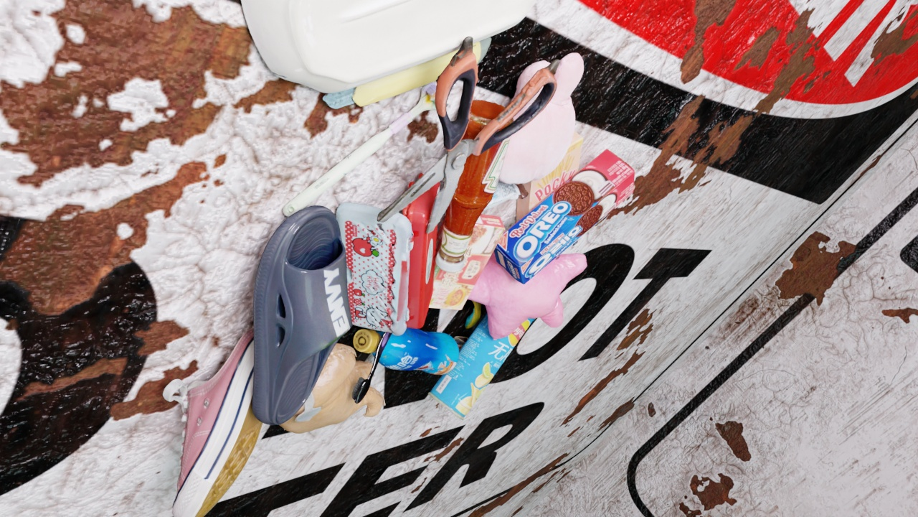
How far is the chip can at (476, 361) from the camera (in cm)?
104.4
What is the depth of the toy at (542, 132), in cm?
73.4
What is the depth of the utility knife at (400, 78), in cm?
59.1
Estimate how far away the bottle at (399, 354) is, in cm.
93.3
